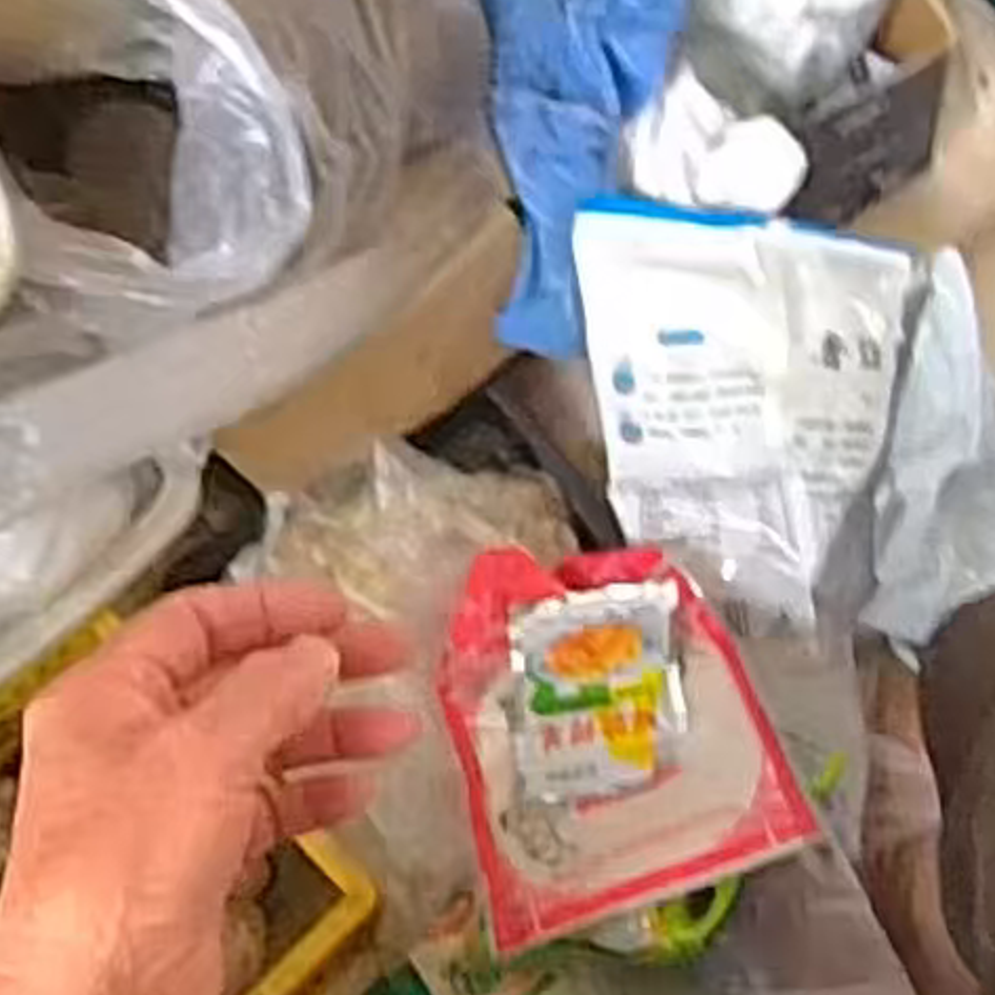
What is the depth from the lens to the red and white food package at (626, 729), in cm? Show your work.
Opposite edges: (500, 547), (634, 915)
Physical size parallel to the image plane ≈ 19.9 cm
Size in pixels = √((634 − 500)² + (915 − 547)²) = 392 px
Focal length ≈ 1510 px
Depth = focal length × physical size / size in pixels = 1510 × 19.9 / 392 = 76.7 cm
